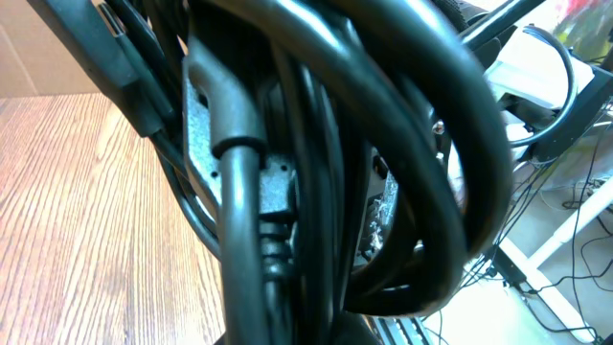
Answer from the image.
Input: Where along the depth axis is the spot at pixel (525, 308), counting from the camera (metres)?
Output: Maybe 1.330 m.
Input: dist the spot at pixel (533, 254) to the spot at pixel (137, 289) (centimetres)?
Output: Somewhere around 176.9 cm.
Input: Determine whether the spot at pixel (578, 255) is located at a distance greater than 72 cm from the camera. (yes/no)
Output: Yes
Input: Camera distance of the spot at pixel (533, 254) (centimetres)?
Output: I'd estimate 153.1 cm.
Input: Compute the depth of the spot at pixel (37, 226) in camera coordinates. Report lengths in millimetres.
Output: 463 mm.
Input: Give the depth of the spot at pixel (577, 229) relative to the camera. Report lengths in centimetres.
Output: Its depth is about 126.9 cm.
